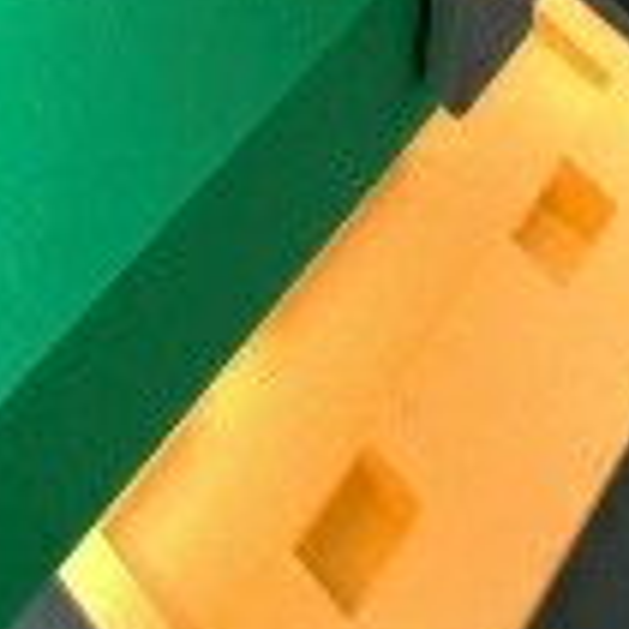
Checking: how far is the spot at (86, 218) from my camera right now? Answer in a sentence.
The camera sees the spot at (86, 218) at a depth of 3.9 in.
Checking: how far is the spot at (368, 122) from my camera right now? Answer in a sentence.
The camera sees the spot at (368, 122) at a depth of 5.0 in.
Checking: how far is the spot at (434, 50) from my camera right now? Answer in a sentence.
The camera sees the spot at (434, 50) at a depth of 5.0 in.
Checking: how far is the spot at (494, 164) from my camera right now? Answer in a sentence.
The camera sees the spot at (494, 164) at a depth of 12.7 in.
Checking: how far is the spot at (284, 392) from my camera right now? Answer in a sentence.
The camera sees the spot at (284, 392) at a depth of 11.5 in.
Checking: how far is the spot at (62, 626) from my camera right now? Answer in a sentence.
The camera sees the spot at (62, 626) at a depth of 12.1 in.
